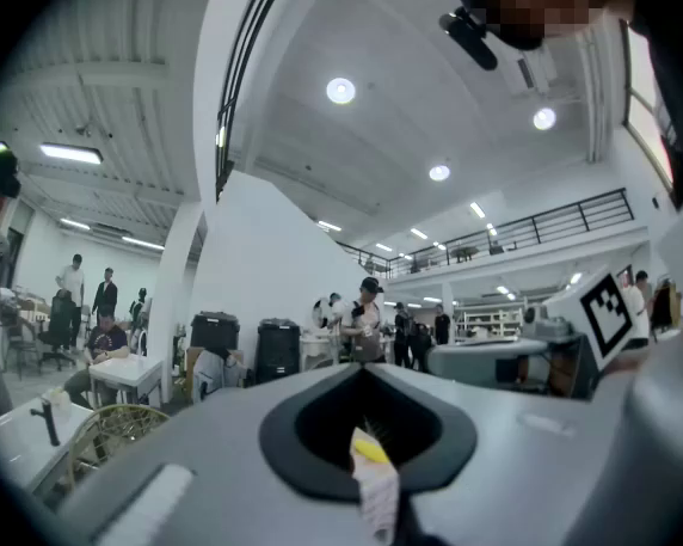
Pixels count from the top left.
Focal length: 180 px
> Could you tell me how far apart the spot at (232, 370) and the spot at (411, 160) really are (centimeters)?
Approximately 658.3 centimeters.
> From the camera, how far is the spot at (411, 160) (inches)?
Estimated at 195.0 inches.
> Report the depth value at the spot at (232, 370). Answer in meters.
About 1.419 meters from the camera.
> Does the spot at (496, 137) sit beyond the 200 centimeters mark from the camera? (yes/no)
Yes.
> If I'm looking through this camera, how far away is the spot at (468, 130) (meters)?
It's 3.445 meters away.
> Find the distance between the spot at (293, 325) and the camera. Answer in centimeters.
It's roughly 240.1 centimeters from the lens.
